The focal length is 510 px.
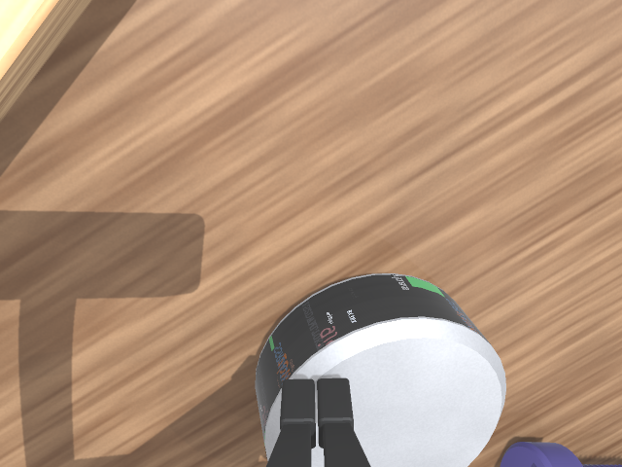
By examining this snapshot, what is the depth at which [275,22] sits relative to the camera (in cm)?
13.8

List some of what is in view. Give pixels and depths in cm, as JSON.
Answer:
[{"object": "can", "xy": [392, 370], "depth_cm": 15.5}]

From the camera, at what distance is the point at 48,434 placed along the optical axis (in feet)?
0.596

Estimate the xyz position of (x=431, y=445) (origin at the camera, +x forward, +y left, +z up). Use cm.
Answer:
(17.5, -4.2, -7.3)

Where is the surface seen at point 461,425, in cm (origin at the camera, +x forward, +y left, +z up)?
(17.4, -5.1, -6.5)

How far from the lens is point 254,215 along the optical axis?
16.1 cm

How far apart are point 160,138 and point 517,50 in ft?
0.362

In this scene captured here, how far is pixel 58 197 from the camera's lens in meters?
0.146

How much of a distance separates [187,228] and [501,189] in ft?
0.351

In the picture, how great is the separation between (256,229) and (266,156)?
0.024 meters

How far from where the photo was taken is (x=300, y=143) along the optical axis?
6.06 inches

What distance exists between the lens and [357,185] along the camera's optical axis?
0.539 feet

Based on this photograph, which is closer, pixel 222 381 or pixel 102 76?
pixel 102 76

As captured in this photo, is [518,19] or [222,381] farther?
[222,381]

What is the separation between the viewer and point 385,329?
0.151 metres

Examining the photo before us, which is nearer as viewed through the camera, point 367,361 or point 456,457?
point 367,361

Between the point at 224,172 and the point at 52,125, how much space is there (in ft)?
0.156

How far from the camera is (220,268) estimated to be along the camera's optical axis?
0.167m
